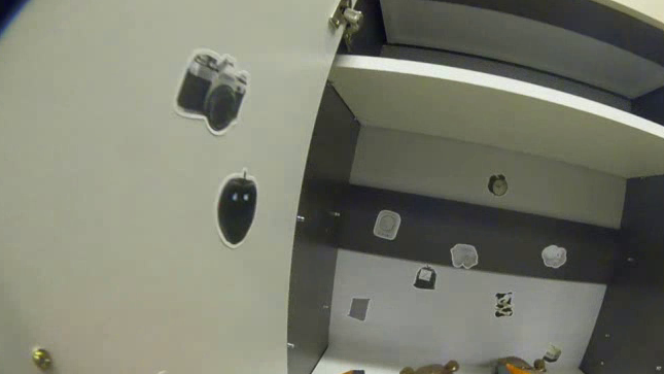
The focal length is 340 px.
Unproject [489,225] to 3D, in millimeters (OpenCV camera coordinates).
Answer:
(257, 69, 493)

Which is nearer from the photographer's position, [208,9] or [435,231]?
[208,9]

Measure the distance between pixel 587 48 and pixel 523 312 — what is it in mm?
524

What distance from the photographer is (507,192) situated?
0.490 m

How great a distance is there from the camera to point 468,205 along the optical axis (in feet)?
1.651

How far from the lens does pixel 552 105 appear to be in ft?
0.896

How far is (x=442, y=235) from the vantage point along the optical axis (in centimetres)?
51.0

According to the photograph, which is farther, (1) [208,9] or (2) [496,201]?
(2) [496,201]

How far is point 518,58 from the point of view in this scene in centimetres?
46.8

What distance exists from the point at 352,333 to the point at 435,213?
0.281 m

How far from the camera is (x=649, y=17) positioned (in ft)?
0.659

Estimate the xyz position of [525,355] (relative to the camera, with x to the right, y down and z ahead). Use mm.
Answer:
(338, 356, 453)

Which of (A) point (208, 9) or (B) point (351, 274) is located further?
(B) point (351, 274)

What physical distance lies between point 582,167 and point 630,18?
32.7 cm

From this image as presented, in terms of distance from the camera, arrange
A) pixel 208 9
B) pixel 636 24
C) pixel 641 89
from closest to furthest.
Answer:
pixel 208 9 < pixel 636 24 < pixel 641 89

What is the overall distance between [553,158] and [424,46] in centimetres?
32.3

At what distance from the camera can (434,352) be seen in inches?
19.46

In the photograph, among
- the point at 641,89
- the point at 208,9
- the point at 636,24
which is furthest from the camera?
the point at 641,89

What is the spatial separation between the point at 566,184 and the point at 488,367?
0.413m

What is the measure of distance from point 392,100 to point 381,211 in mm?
219

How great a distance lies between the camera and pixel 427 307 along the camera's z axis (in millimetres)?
505

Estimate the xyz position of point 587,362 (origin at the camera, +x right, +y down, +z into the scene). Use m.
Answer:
(0.453, 0.373, 0.391)

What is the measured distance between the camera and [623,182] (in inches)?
16.97
